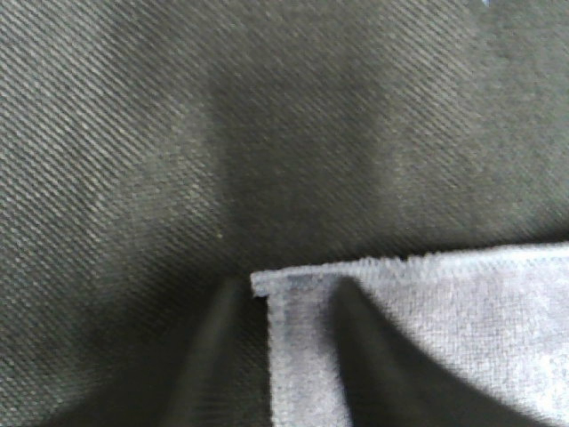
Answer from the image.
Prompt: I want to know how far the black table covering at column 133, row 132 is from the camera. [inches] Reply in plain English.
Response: Its depth is about 4.6 inches.

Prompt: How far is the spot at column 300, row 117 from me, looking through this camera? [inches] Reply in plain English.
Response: Close to 4.8 inches.

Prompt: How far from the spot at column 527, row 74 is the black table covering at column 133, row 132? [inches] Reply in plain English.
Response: That's roughly 4.4 inches.

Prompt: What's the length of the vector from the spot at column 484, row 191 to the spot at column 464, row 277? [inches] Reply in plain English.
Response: ~1.0 inches

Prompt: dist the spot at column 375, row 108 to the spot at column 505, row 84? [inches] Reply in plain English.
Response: Best guess: 1.5 inches.

